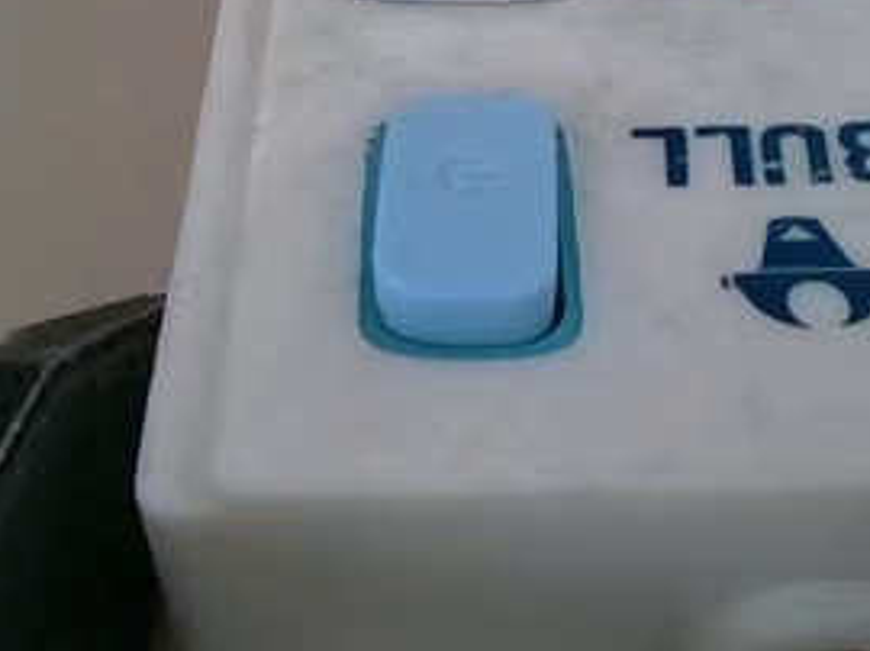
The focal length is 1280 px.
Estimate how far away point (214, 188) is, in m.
0.080
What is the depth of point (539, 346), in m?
0.072
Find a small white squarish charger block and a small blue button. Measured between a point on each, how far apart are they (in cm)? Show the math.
Small white squarish charger block: pixel (813, 410), depth ≈ 6.9 cm
Small blue button: pixel (462, 262), depth ≈ 7.2 cm
Offset in the image plane ≈ 2.1 cm
Depth offset = 7.2 - 6.9 = 0.3 cm
Total distance = sqrt(offset in the image plane^2 + depth offset^2) = sqrt(2.1^2 + 0.3^2) = 2.1 cm
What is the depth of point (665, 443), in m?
0.068
